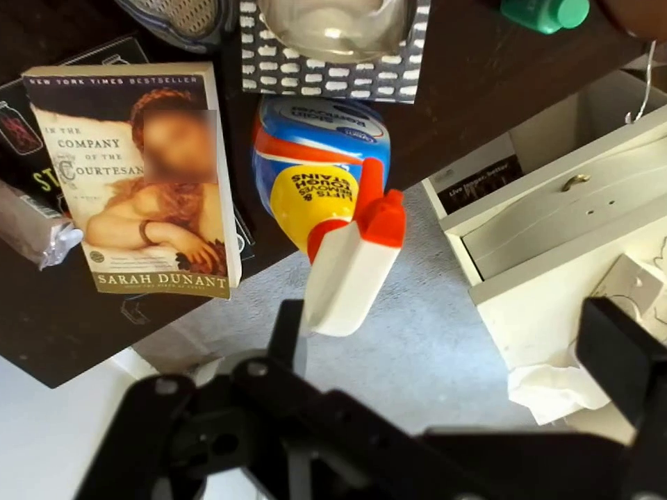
proximity winner the spray bottle seen at (x=318, y=197) vs the paperback book seen at (x=131, y=215) - the spray bottle
depth reading for the black-and-white patterned container seen at (x=328, y=82) - 31.9 centimeters
the pale cabinet seen at (x=526, y=312) camera depth - 77.3 centimeters
the dark wooden dresser seen at (x=478, y=76) depth (from camera) - 45.6 centimeters
camera depth of the spot at (x=418, y=226) - 155.1 centimeters
the spot at (x=352, y=235) camera depth - 23.4 centimeters
